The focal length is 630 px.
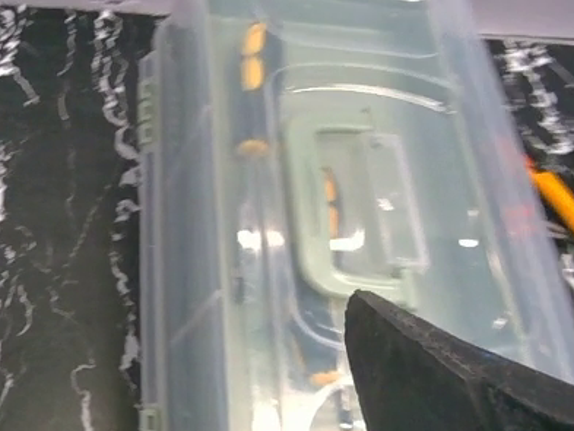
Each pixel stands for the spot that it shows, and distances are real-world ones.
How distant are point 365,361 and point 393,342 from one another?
0.058ft

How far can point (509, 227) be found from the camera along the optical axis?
1.267ft

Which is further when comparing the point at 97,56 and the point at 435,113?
the point at 97,56

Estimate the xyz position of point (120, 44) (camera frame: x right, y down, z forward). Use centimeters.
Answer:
(-16.5, -17.0, 61.1)

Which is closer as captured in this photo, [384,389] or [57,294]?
[384,389]

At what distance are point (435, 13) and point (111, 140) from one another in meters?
0.284

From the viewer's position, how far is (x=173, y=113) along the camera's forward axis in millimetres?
417

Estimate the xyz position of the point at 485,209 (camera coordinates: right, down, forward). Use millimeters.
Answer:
(110, -3, 385)

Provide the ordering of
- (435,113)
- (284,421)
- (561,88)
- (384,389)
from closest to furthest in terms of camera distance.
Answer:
1. (384,389)
2. (284,421)
3. (435,113)
4. (561,88)

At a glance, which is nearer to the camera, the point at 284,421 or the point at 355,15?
the point at 284,421

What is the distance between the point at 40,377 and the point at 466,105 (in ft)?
1.144

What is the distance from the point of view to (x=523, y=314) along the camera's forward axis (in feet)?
1.186

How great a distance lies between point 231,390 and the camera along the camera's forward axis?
0.961 ft

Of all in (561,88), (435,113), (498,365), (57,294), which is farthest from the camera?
(561,88)

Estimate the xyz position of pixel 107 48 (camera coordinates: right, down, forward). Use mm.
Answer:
(-176, -164, 603)

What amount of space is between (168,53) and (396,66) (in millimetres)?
153

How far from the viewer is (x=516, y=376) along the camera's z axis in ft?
0.329

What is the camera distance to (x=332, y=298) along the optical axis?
0.319 meters

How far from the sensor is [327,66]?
40.7 cm

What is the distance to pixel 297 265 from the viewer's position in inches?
12.67

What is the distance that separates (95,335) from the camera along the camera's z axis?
0.472 m

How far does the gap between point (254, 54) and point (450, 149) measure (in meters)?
0.131
